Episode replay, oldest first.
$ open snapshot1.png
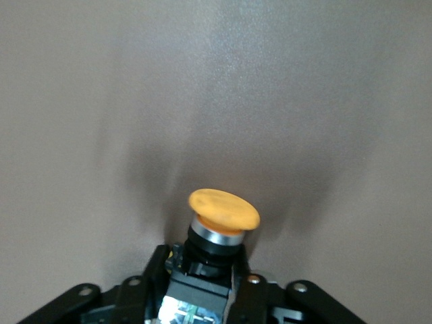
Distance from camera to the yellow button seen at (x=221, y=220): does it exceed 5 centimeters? Yes.
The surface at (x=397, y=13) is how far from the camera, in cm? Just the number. 14.0
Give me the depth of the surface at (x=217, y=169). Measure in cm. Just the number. 15.6
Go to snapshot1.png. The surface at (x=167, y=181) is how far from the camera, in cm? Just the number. 15.9
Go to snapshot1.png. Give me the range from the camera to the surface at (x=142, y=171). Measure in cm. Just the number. 15.9
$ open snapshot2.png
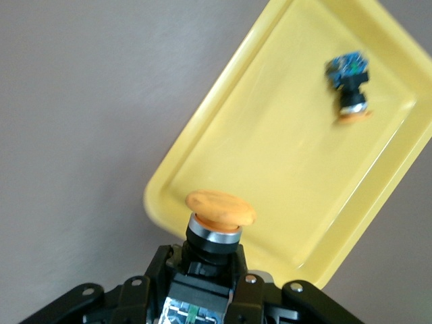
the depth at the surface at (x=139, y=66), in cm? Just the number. 27.6
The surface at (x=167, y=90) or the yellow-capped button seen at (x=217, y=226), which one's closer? yellow-capped button seen at (x=217, y=226)
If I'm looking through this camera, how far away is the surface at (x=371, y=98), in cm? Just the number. 33.5
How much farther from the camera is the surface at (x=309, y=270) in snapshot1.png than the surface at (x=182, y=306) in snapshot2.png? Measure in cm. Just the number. 2.4
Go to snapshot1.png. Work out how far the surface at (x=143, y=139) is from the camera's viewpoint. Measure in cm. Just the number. 15.7
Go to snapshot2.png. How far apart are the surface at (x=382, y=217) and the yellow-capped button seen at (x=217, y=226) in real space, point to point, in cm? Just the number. 33.6
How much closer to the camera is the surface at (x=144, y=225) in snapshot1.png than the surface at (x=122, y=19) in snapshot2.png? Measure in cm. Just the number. 10.2
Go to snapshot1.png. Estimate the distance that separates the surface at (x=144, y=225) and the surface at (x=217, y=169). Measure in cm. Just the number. 5.8
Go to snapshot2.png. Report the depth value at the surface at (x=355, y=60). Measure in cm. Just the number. 29.3
